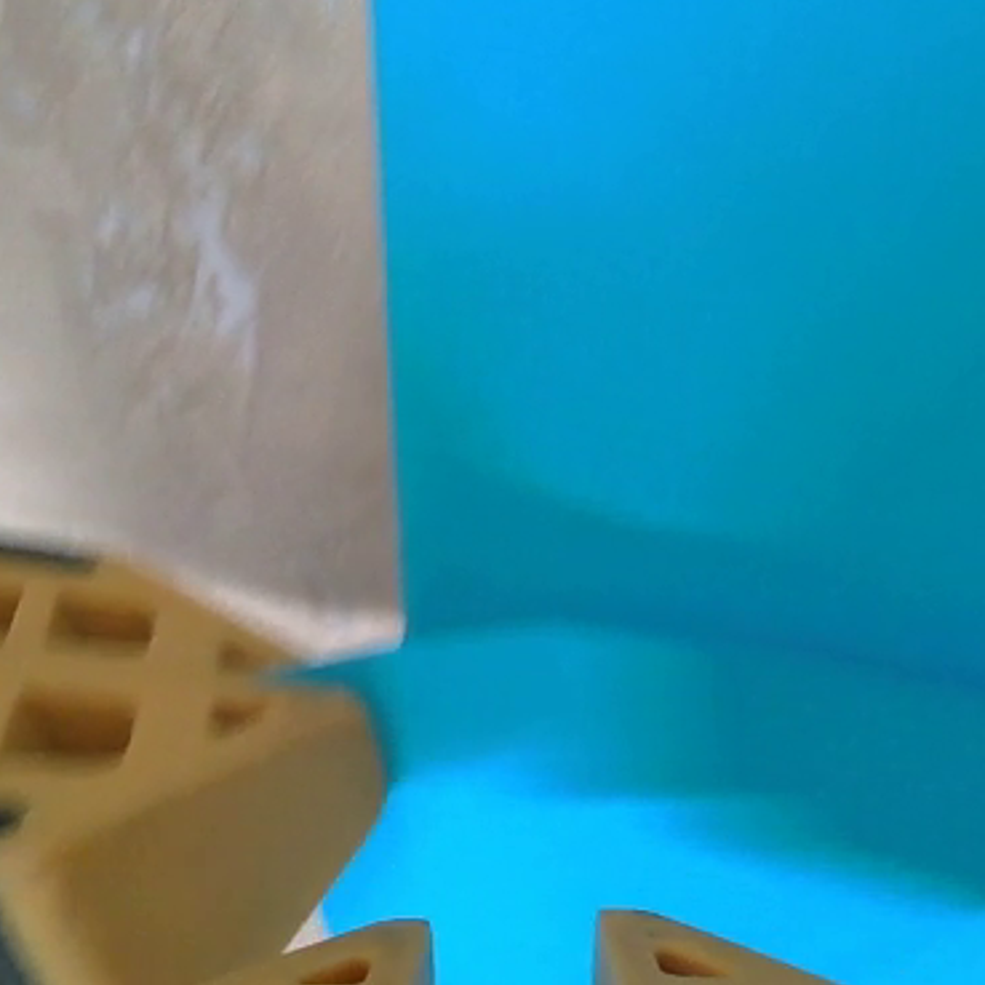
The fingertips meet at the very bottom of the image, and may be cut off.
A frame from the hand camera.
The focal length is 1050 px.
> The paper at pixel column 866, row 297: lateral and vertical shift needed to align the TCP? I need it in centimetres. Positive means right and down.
(2.9, -5.4)
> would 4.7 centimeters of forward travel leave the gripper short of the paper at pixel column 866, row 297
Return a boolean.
false
